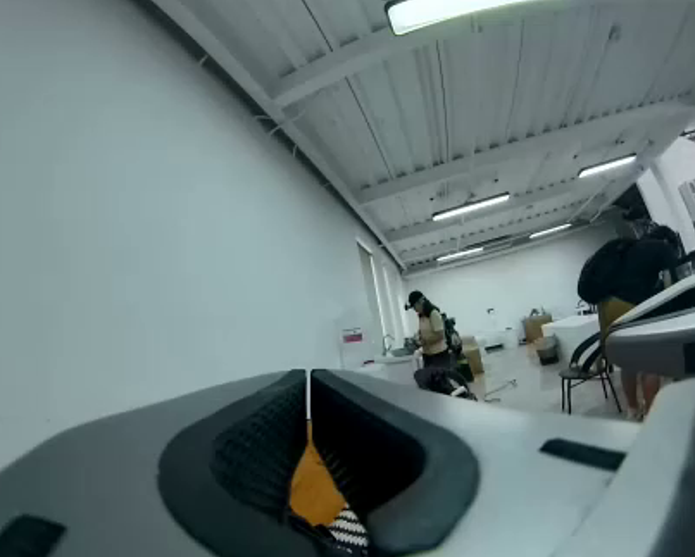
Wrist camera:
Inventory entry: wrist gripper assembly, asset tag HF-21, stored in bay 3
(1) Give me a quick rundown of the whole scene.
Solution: It's a tilted wrist-camera view of a bright white room with a corrugated ceiling and strip lights. The gripper's grey body and dark jaws fill the bottom, with something orange and some black-and-white patterned material visible between them. In the background one person in a dark cap stands near a counter and another bends over on the right, with boxes and a chair around.
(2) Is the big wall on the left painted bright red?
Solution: No, the wall on the left is a plain white or pale grey.
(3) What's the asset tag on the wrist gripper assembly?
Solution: HF-21
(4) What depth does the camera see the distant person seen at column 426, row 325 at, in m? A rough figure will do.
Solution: 2.8
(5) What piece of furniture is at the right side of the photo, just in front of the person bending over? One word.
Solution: Chair
